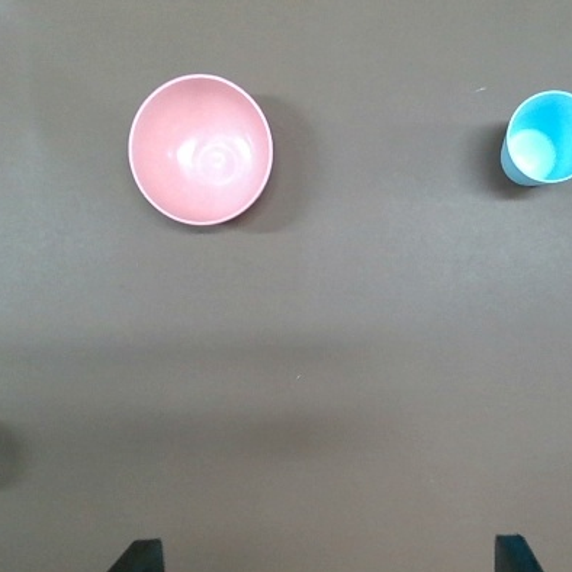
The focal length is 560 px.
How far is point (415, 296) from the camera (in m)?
0.568
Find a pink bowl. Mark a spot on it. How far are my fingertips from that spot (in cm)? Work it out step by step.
Where the fingertips would meet: pixel (332, 543), depth ≈ 16.4 cm
Pink bowl: pixel (199, 147), depth ≈ 54.9 cm
Forward = object depth − fingertip depth = 54.9 − 16.4 = 38.5 cm
Right of the fingertips ≈ -15.6 cm
Down from the fingertips ≈ -24.8 cm
Total distance = √(forward² + right² + down²) = √(38.5² + (-15.6)² + (-24.8)²) = 48.4 cm
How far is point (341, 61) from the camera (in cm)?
54.3
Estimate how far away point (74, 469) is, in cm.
60.6
